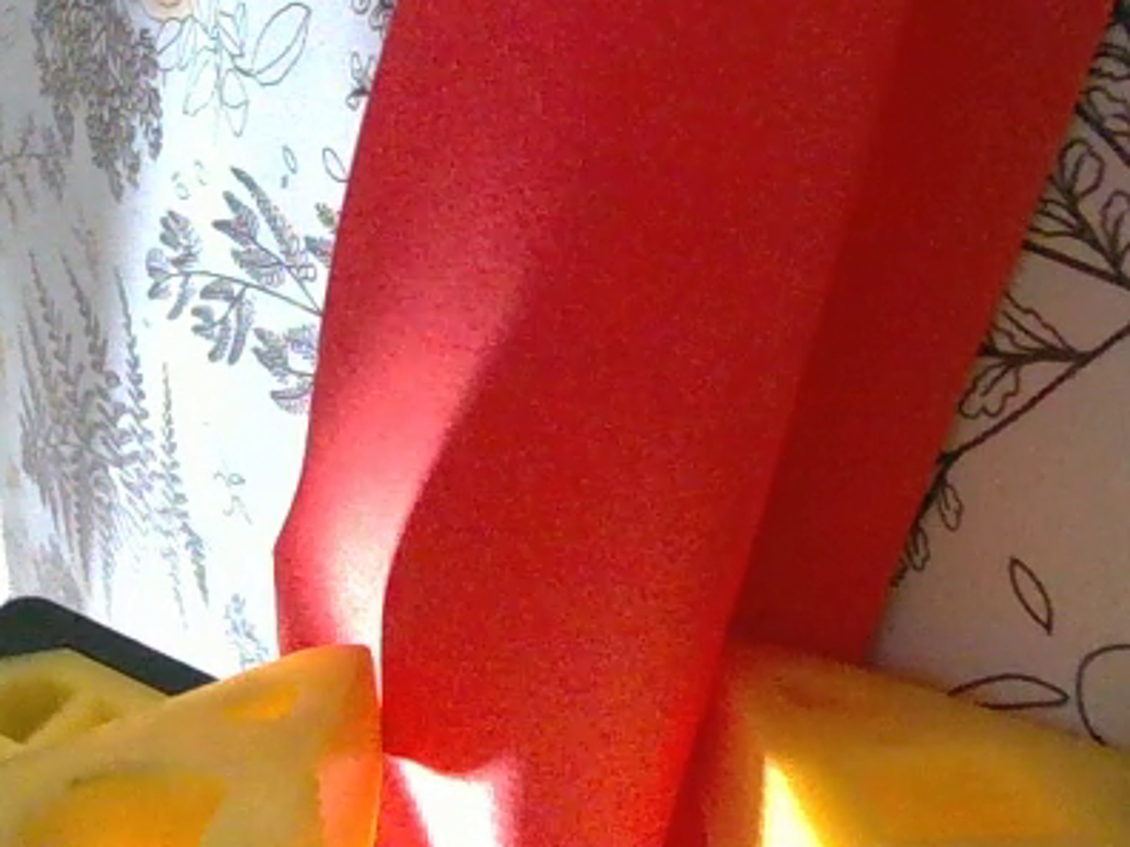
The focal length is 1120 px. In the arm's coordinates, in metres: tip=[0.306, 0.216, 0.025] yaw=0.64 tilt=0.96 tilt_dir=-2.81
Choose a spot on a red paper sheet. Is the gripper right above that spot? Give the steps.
Red paper sheet: at (669, 24)
Spot straight below the gripper: (555, 691)
Error right in the image ≈ 0.008 m
Error up in the image ≈ 0.054 m
Image right, in the arm's axes = (cos(yaw), sin(yaw)) = (cos(0.64), sin(0.64)) = (0.802, 0.597)
Image up, in the arm's axes = (-sin(yaw), cos(yaw)) = (-0.597, 0.802)
Move = error right × image right + error up × image up = 0.008 × (0.802, 0.597) + 0.054 × (-0.597, 0.802) = (-0.026, 0.048) m
Target = tip + move = (0.306, 0.216) + (-0.026, 0.048) = (0.280, 0.264) m
Length of the move = √((-0.026)² + 0.048²) = 0.055 m
Lined up (within 0.02 m)? 0.055 ≥ 0.02, so no
